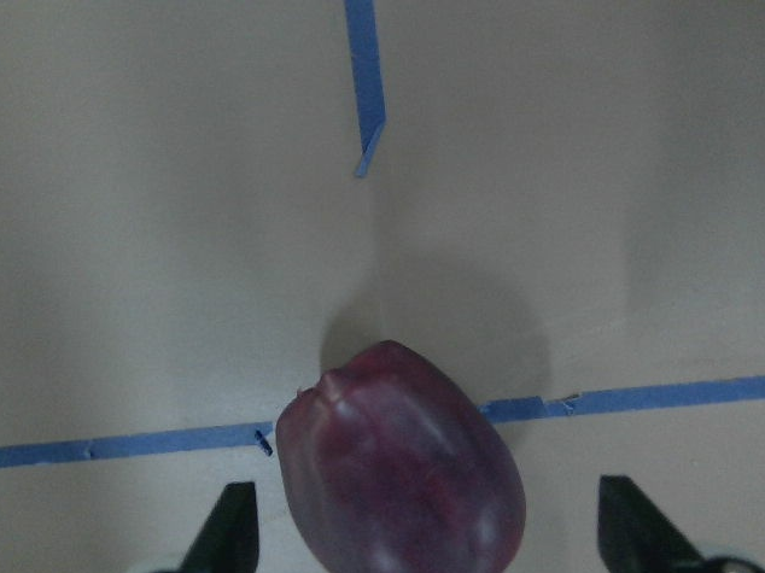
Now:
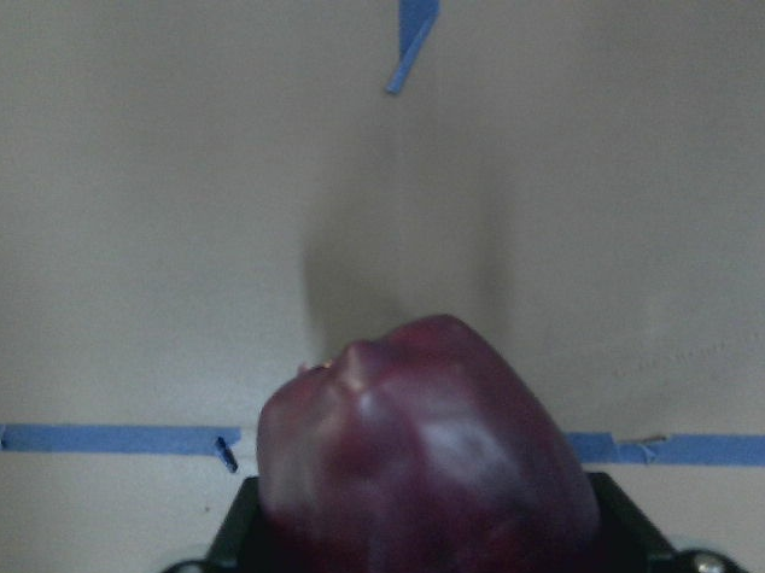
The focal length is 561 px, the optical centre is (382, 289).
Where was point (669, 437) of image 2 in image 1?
[580, 394]
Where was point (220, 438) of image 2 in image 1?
[258, 431]
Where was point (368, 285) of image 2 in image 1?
[356, 308]
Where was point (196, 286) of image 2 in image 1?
[231, 321]
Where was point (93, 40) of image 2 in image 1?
[144, 155]
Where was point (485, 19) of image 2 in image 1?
[418, 121]
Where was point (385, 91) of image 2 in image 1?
[355, 175]
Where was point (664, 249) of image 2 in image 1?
[558, 264]
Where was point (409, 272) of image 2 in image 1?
[384, 296]
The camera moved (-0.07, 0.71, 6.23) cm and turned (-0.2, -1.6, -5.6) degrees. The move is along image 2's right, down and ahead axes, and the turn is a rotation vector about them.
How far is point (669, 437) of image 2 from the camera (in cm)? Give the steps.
In image 1: (580, 394)
Lens distortion: small
With the camera's turn undone = (580, 394) rotated by (0.2, 1.6, 5.6) degrees = (586, 413)
Disparity in x = 586 − 669 = -83 px
Pixels from centre = 586 − 382 = 204 px
Depth = (focal length × move right − pixels from centre × move ahead) ÷ disparity = (561 × (-0.07) − 204 × 6.23) ÷ (-83) = (-39.27 − 1270.92) ÷ (-83) = -1310.19 ÷ (-83) = 15.8 cm
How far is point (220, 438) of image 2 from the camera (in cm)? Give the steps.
In image 1: (258, 431)
Lens distortion: small
With the camera's turn undone = (258, 431) rotated by (0.2, 1.6, 5.6) degrees = (261, 416)
Disparity in x = 261 − 220 = 41 px
Pixels from centre = 261 − 382 = -121 px
Depth = (focal length × move right − pixels from centre × move ahead) ÷ disparity = (561 × (-0.07) − (-121) × 6.23) ÷ 41 = (-39.27 − (-753.83)) ÷ 41 = 714.56 ÷ 41 = 17.4 cm
